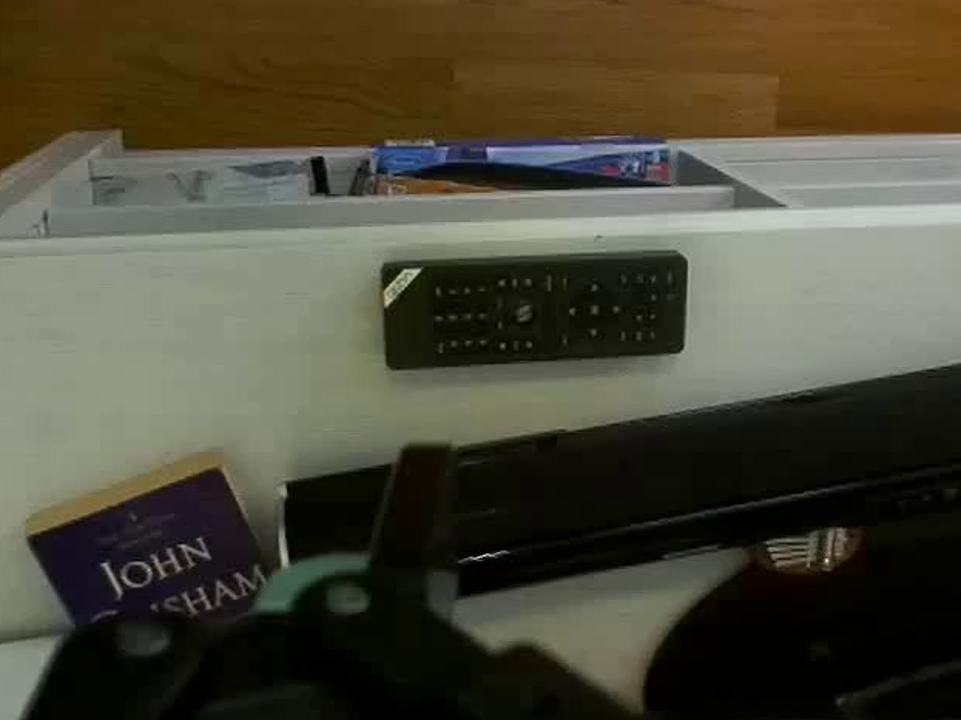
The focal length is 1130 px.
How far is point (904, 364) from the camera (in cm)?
65.4
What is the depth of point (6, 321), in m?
0.562
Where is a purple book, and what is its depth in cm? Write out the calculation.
Location: (151, 549)
Edge pixels: (53, 592), (246, 519)
Apparent span = √((246 - 53)² + (592 - 519)²) = 206 px
True span ≈ 10.5 cm
Distance from the camera = focal length × true span / apparent span = 1130 × 10.5 / 206 = 57.6 cm
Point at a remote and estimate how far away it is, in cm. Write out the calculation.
Location: (532, 312)
Edge pixels: (382, 317), (687, 303)
Apparent span = √((687 - 382)² + (317 - 303)²) = 305 px
True span ≈ 15.9 cm
Distance from the camera = focal length × true span / apparent span = 1130 × 15.9 / 305 = 58.9 cm
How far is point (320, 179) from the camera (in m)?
1.034
